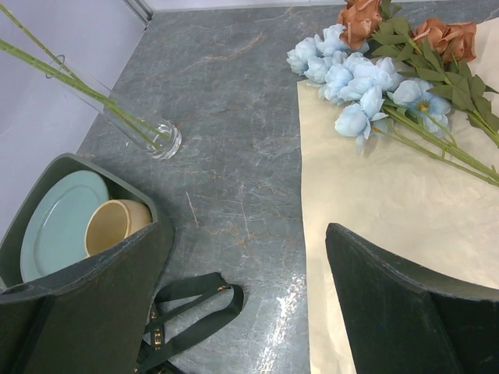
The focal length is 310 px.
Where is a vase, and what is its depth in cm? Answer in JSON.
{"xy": [151, 132], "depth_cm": 50.4}
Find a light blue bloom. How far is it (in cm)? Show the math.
Pixel: (411, 95)
Endpoints: (401, 83), (448, 123)
Size in pixels = √((448 - 401)² + (123 - 83)²) = 62 px
Actual size ≈ 7.1 cm
Distance from the camera = focal length × actual size / size in pixels = 310 × 7.1 / 62 = 35.5 cm
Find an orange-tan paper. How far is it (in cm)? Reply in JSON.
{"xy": [429, 212], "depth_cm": 32.5}
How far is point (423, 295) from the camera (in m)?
0.067
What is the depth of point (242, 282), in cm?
39.5
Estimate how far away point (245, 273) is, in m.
0.397
